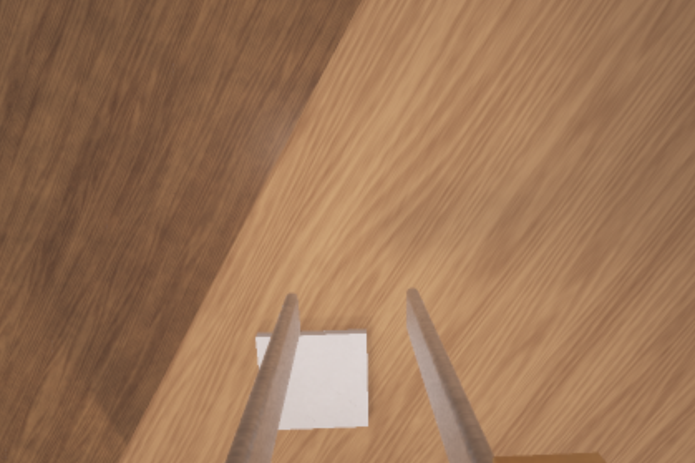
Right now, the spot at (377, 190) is 77 millimeters from the gripper tips.
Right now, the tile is 100 millimeters from the gripper tips.
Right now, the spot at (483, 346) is 115 millimeters from the gripper tips.
